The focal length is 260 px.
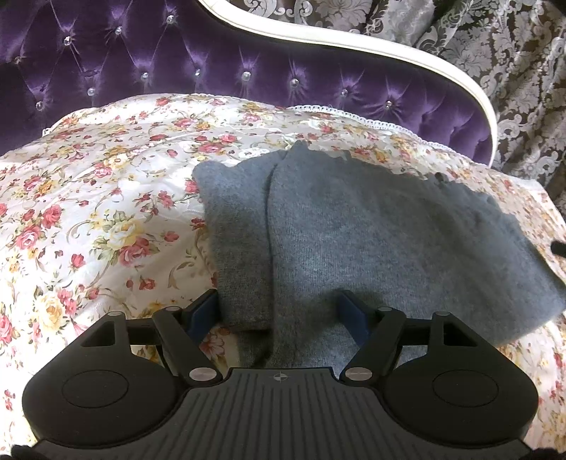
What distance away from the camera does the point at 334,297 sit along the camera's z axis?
5.28 inches

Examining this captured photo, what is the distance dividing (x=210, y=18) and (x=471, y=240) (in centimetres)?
51.9

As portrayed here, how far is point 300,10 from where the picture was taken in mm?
382

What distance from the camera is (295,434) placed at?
41 mm

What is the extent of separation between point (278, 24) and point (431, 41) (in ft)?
1.045

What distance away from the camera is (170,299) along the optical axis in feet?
0.454

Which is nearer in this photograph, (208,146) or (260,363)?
(260,363)

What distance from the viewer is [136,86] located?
1.202ft

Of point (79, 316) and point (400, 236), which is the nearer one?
point (79, 316)

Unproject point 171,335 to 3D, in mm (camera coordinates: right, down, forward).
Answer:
(-36, 33, 78)

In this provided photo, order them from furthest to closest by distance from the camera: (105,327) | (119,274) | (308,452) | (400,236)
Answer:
(400,236) > (119,274) > (105,327) > (308,452)

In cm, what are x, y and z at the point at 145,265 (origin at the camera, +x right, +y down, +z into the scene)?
(-8.4, 1.8, 14.9)

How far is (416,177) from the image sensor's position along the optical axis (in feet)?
1.026

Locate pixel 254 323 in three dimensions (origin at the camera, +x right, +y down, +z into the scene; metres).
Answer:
(-0.012, 0.044, 0.127)

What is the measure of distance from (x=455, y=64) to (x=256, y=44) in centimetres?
45.6

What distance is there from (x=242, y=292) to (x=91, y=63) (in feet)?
1.565

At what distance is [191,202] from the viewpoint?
0.199 metres

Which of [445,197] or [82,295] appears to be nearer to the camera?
[82,295]

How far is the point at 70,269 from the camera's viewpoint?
0.439 ft

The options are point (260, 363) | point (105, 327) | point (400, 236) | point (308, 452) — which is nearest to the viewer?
point (308, 452)

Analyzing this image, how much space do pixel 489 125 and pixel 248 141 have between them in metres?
0.628

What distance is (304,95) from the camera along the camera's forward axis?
43.8cm

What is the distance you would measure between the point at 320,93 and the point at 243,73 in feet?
0.480
